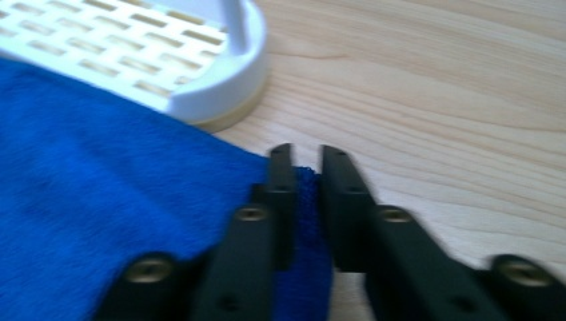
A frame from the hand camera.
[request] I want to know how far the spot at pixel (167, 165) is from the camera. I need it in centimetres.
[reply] 9.6 cm
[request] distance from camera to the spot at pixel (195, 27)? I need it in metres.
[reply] 0.138 m
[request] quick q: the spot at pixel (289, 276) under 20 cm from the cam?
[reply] yes
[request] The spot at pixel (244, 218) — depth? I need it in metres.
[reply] 0.067 m
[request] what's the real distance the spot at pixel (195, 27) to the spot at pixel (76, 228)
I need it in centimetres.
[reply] 9.9 cm
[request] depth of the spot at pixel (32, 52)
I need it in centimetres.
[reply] 12.8 cm
